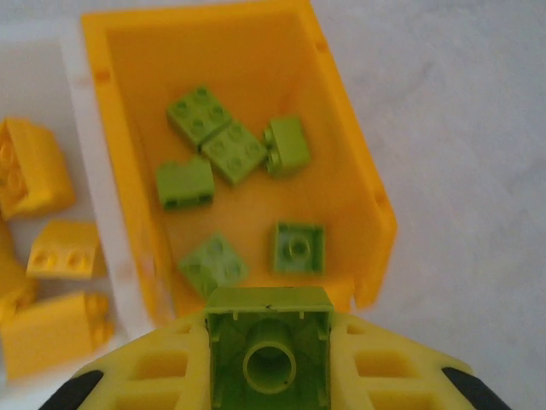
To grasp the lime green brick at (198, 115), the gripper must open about 3 cm.
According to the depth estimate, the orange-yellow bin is 19 cm from the camera.
